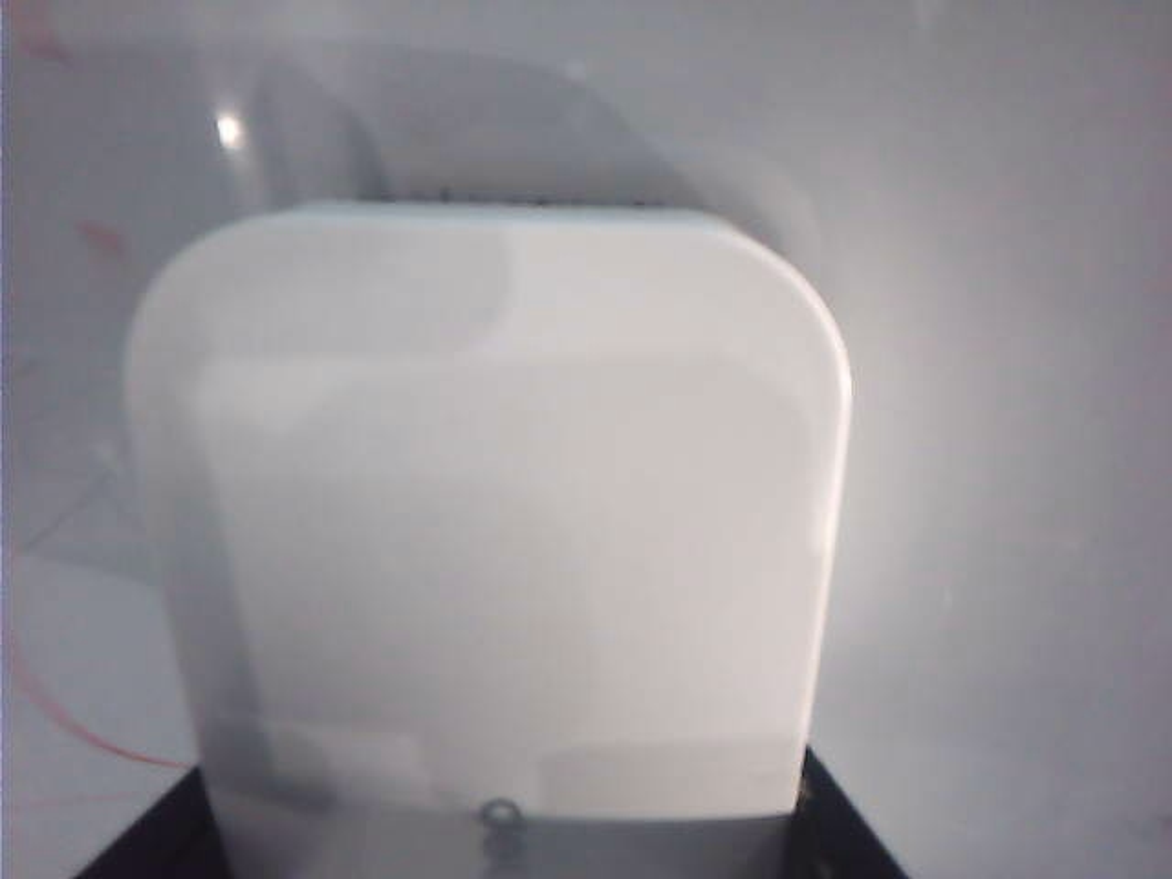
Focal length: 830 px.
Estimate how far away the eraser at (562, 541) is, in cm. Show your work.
Actual size ≈ 6.3 cm
Edges: (152, 541), (834, 541)
Size in the image = 834 - 152 = 682 px
Distance from the camera = focal length × actual size / size in the image = 830 × 6.3 / 682 = 7.7 cm
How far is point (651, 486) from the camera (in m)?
0.08
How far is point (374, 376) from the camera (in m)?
0.07
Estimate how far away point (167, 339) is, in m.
0.07
